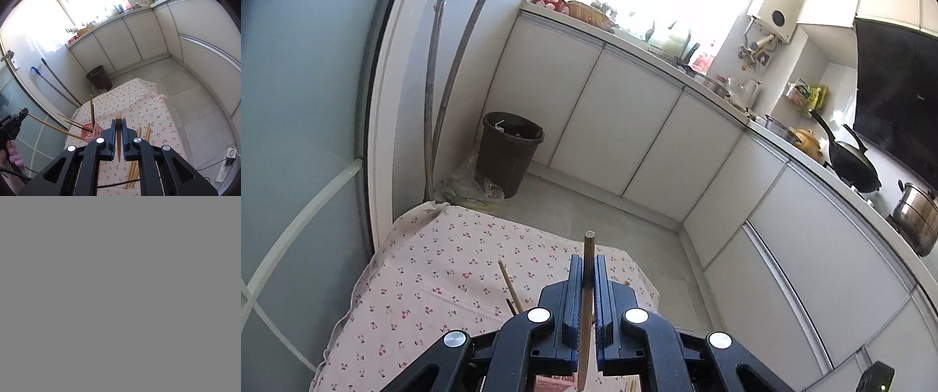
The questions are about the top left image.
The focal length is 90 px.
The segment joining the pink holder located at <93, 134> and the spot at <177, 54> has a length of 109.1 centimetres.
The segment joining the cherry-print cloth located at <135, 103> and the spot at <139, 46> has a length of 90.7 centimetres.
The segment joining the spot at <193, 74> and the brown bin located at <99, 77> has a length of 104.6 centimetres.
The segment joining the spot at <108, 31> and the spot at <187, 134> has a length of 125.7 centimetres.
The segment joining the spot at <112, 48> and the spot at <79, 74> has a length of 53.7 centimetres.
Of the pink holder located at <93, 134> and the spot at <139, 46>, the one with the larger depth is the spot at <139, 46>.
